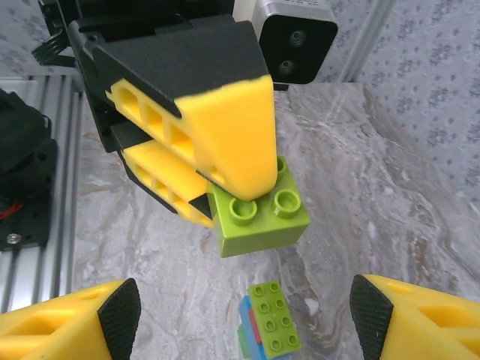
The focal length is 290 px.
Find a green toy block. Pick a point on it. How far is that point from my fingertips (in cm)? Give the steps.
Where the fingertips would meet: pixel (244, 291), depth ≈ 9.3 cm
Green toy block: pixel (277, 330), depth ≈ 26.1 cm
Ahead = object depth − fingertip depth = 26.1 − 9.3 = 16.8 cm
Right of the fingertips ≈ 3.2 cm
Down from the fingertips ≈ 9.9 cm
Straight-line distance = √(ahead² + right² + down²) = √(16.8² + 3.2² + 9.9²) = 19.8 cm
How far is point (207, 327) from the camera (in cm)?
35.1
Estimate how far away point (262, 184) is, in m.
0.101
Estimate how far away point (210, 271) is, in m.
0.398
